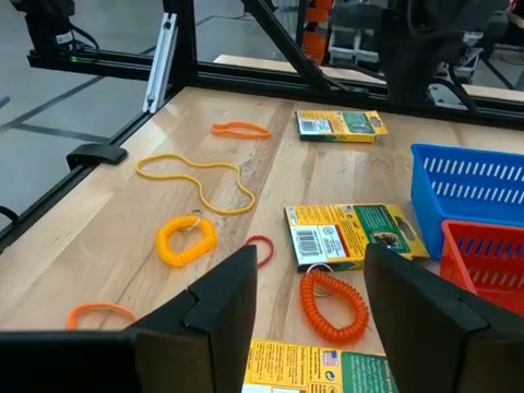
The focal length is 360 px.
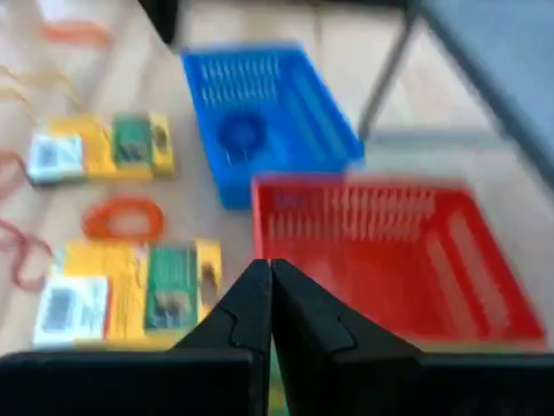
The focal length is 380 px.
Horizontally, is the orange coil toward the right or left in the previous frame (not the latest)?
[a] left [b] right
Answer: [b] right
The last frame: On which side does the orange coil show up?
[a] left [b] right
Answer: [a] left
